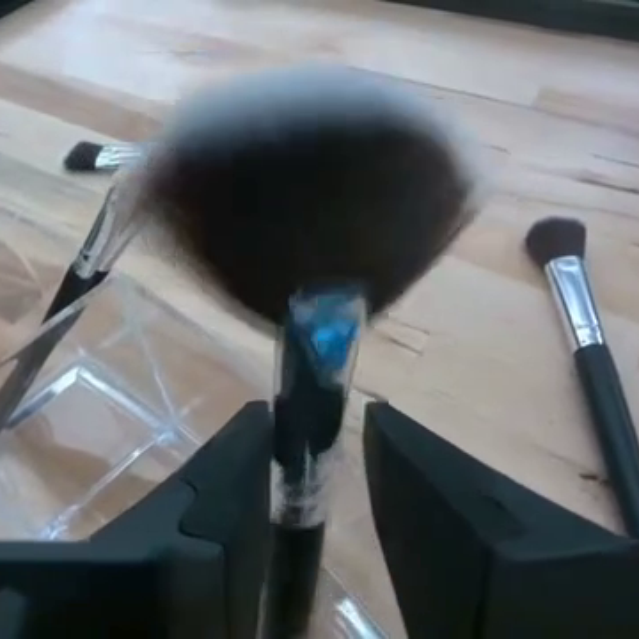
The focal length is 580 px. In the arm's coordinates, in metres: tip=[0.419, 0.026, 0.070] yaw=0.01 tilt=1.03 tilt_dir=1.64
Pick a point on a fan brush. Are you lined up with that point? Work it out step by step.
Fan brush: at (306, 197)
Going straight down, the gripper lands at: (319, 421)
Error right in the image ≈ -0.001 m
Error up in the image ≈ 0.019 m
Image right, in the arm's axes = (cos(yaw), sin(yaw)) = (cos(0.01), sin(0.01)) = (1.000, 0.010)
Image up, in the arm's axes = (-sin(yaw), cos(yaw)) = (-0.010, 1.000)
Move = error right * image right + error up * image up = -0.001 * (1.000, 0.010) + 0.019 * (-0.010, 1.000) = (-0.001, 0.019) m
New position = tip + move = (0.419, 0.026) + (-0.001, 0.019) = (0.418, 0.045) m
Length of the move = sqrt((-0.001)^2 + 0.019^2) = 0.019 m
Lined up (within 0.02 m)? 0.019 < 0.02, so yes
